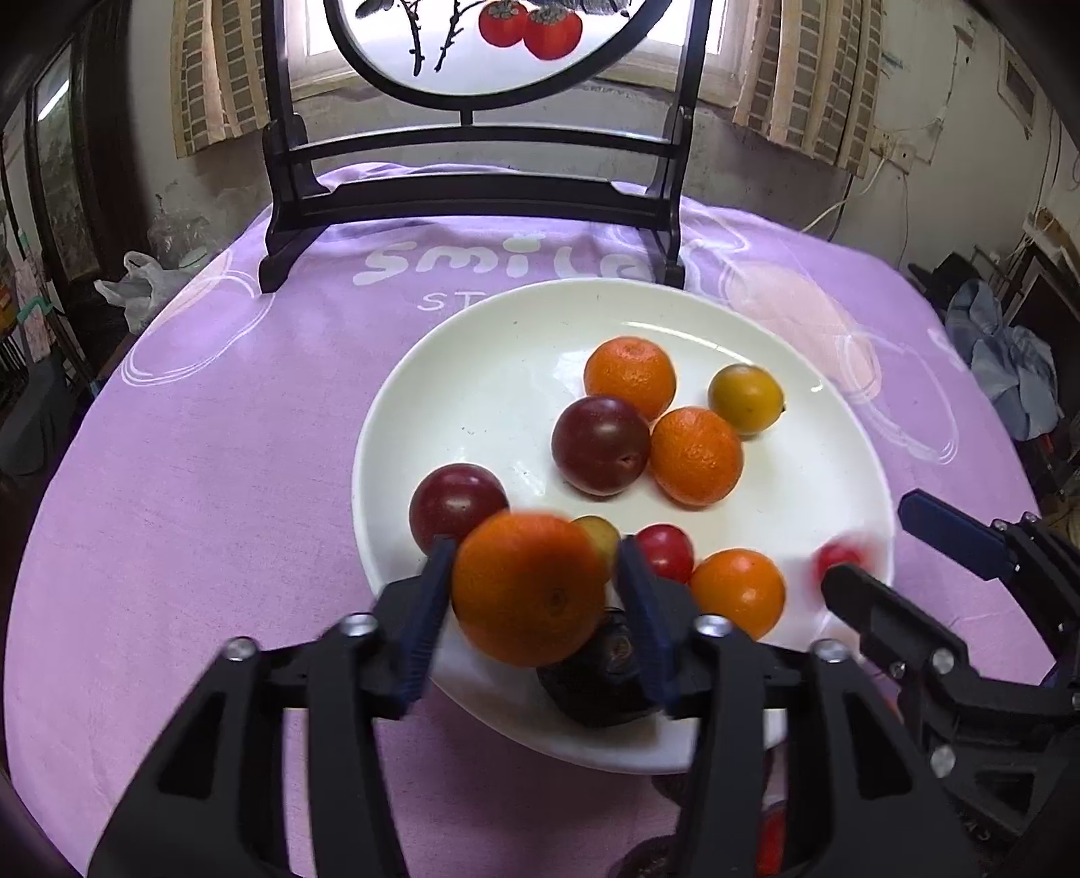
the round orange fruit near 526,589 grip opening	38 mm
